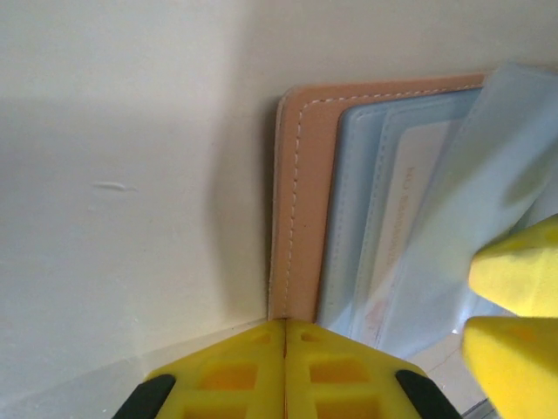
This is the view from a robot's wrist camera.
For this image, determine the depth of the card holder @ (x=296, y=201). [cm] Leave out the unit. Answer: 7.3
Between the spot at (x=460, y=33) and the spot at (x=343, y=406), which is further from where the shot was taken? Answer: spot at (x=460, y=33)
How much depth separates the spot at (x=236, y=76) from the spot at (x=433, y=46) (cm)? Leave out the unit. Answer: 2.0
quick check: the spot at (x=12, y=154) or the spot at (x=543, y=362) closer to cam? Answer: spot at (x=12, y=154)
